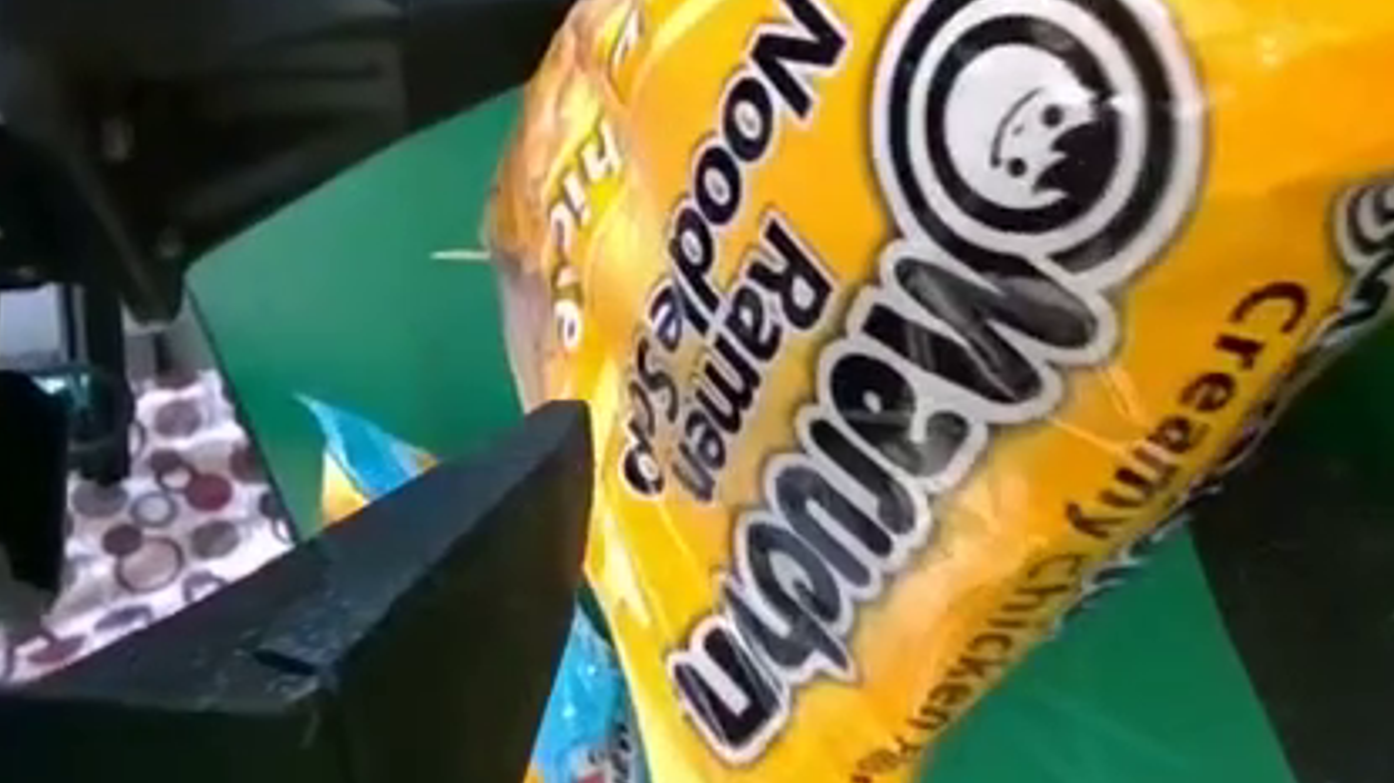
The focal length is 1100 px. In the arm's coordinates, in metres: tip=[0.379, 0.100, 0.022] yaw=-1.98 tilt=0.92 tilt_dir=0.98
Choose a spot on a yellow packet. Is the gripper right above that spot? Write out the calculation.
Yellow packet: pixel (922, 310)
Where the gripper would land: (920, 465)
Gap right in the picture ≈ 0.018 m
Gap up in the picture ≈ 0.022 m
Picture right, in the arm's axes = (cos(yaw), sin(yaw)) = (cos(-1.98), sin(-1.98)) = (-0.398, -0.917)
Picture up, in the arm's axes = (-sin(yaw), cos(yaw)) = (0.917, -0.398)
Move = gap right × picture right + gap up × picture up = 0.018 × (-0.398, -0.917) + 0.022 × (0.917, -0.398) = (0.013, -0.025) m
Target = tip + move = (0.379, 0.100) + (0.013, -0.025) = (0.392, 0.075) m
Distance to move = √(0.013² + (-0.025)²) = 0.028 m
Lined up (within 0.02 m)? 0.028 ≥ 0.02, so no
